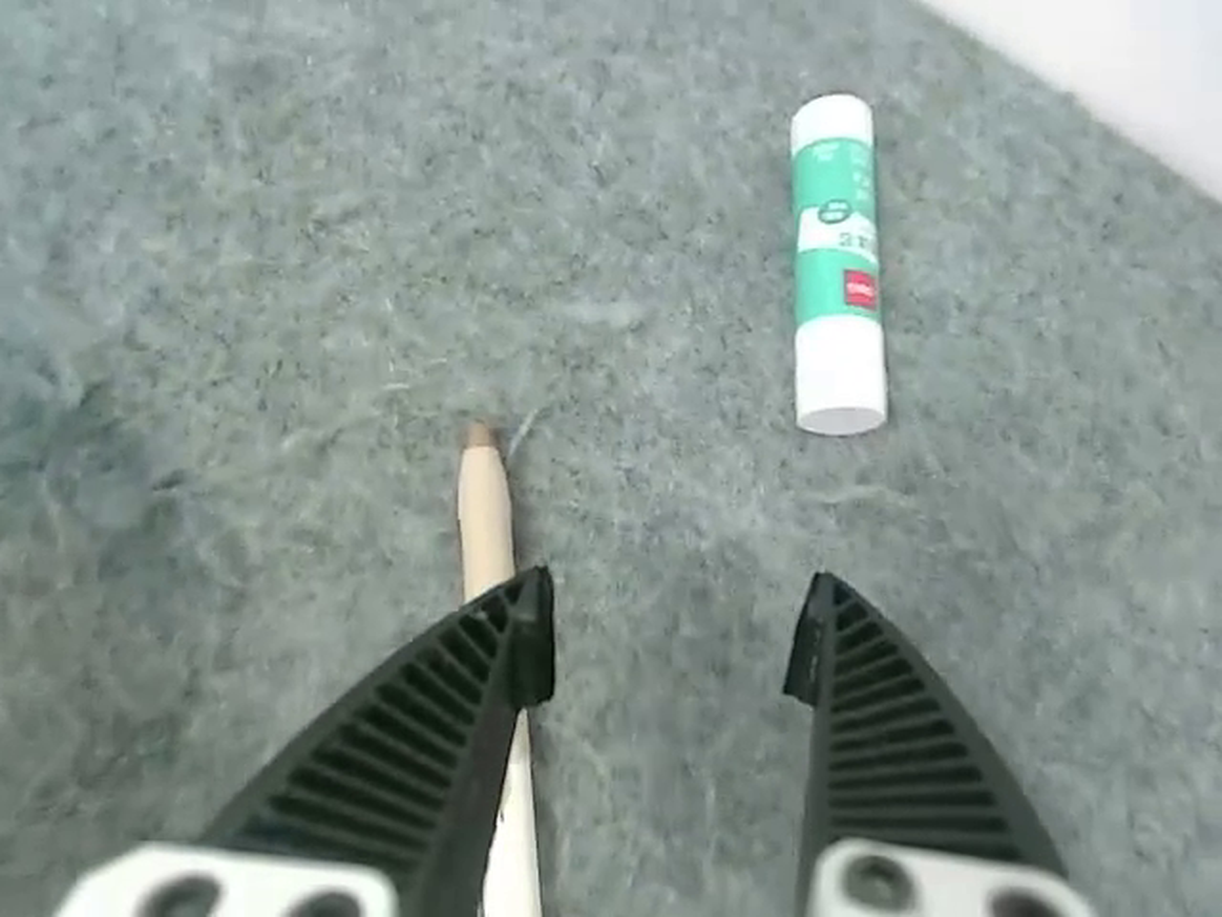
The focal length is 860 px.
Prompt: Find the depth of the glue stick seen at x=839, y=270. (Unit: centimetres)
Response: Roughly 20.2 centimetres.

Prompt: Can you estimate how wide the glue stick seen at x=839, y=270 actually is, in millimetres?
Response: Somewhere near 20 millimetres.

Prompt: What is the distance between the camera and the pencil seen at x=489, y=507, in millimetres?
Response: Around 182 millimetres.

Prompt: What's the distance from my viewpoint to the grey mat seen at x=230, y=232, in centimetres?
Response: It's about 20.1 centimetres away.

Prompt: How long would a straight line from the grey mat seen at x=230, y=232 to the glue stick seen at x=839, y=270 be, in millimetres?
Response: Best guess: 142 millimetres.

